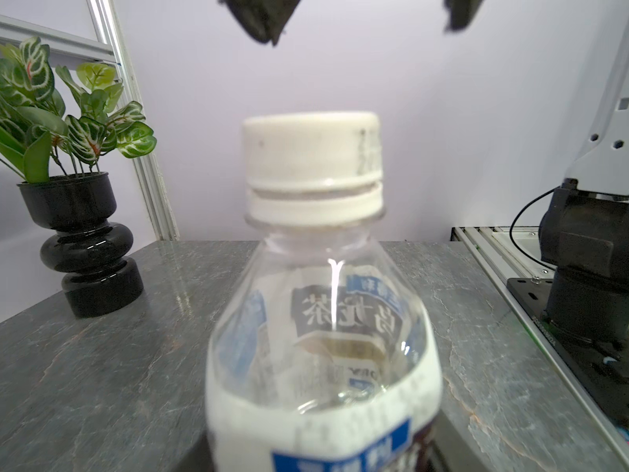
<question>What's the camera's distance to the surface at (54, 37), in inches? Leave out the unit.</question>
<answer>18.5</answer>
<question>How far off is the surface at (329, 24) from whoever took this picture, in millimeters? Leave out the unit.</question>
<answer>492</answer>
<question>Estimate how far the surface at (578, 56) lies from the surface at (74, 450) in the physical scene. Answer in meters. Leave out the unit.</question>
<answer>0.830</answer>
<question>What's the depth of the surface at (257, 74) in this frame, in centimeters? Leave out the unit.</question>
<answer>54.8</answer>
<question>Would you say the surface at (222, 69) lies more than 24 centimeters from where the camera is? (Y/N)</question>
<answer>Y.</answer>
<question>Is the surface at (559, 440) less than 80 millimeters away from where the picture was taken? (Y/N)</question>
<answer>N.</answer>
